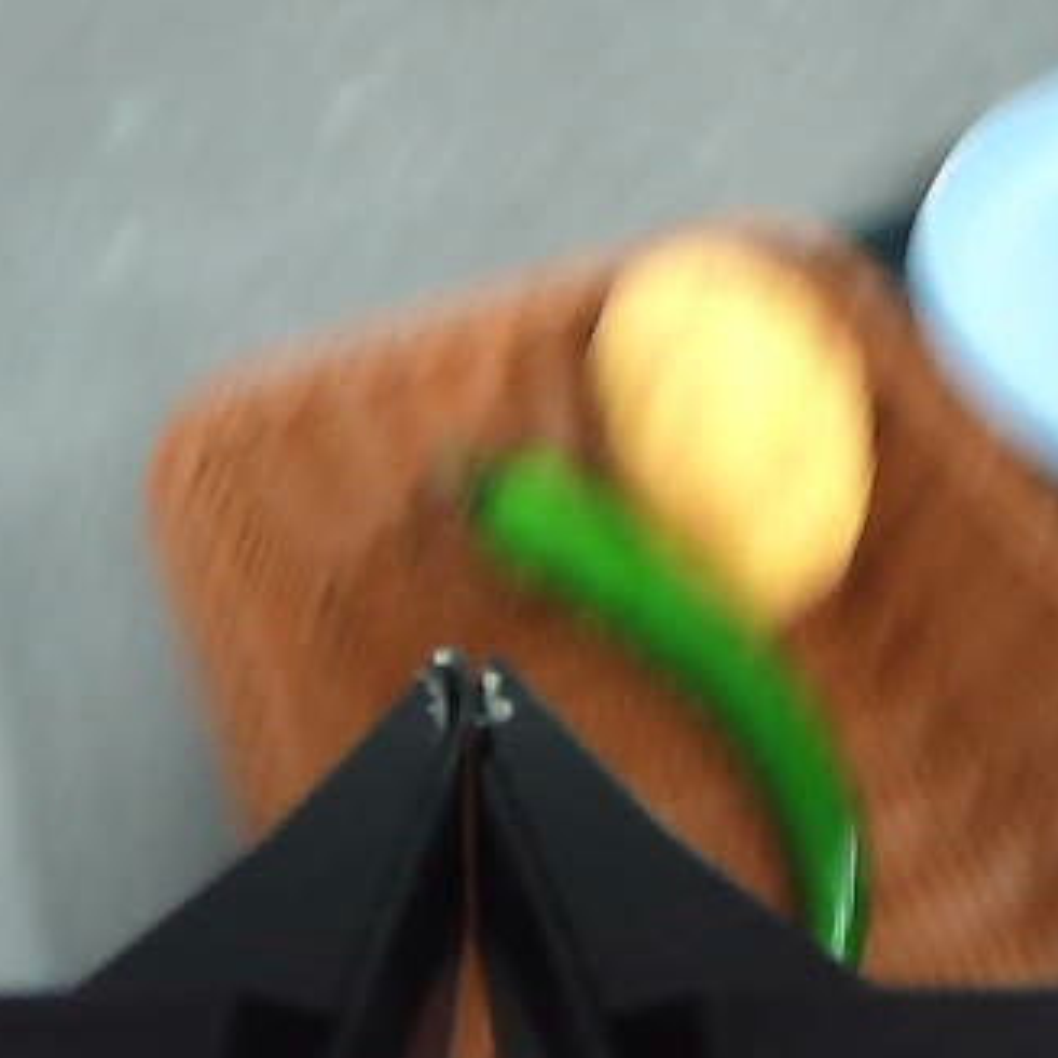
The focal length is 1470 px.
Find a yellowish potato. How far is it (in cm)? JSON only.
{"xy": [726, 376], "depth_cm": 34.9}
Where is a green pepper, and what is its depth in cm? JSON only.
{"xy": [554, 525], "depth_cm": 36.4}
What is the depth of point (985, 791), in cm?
34.3
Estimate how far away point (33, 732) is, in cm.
39.2
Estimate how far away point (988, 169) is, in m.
0.459
